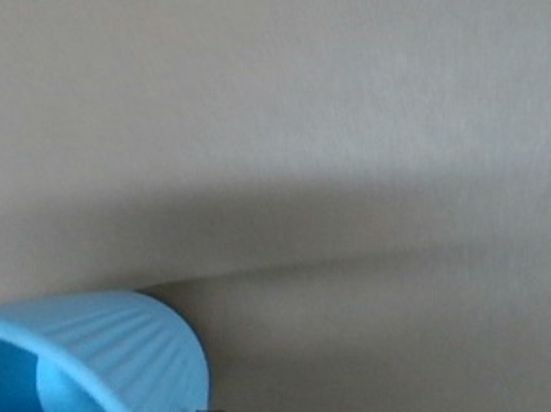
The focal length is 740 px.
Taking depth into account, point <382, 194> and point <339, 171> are 1.5 cm apart.
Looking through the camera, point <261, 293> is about 23.5 cm away.
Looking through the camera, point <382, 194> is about 23.0 cm away.
